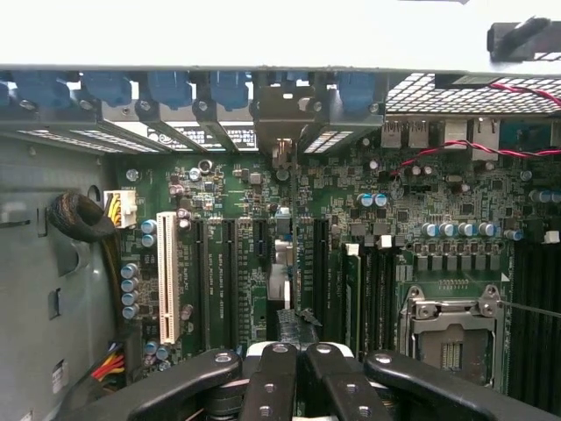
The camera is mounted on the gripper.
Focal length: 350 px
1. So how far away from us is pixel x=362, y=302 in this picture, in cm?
~23.7 centimeters
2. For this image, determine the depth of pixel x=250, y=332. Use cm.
~24.0 centimeters
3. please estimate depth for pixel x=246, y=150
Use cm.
~22.2 centimeters
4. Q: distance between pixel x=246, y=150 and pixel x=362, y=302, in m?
~0.129 meters
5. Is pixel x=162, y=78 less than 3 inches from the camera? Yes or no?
no
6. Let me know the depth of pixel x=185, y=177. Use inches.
~9.1 inches
